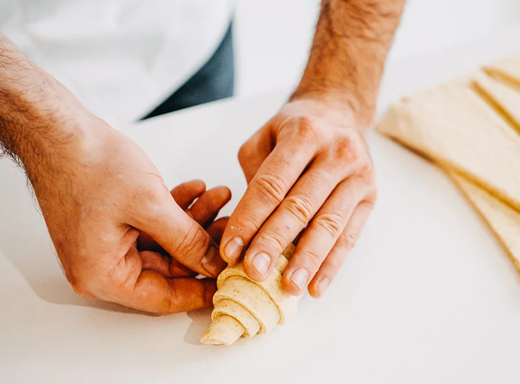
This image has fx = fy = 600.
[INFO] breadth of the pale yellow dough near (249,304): 43 mm
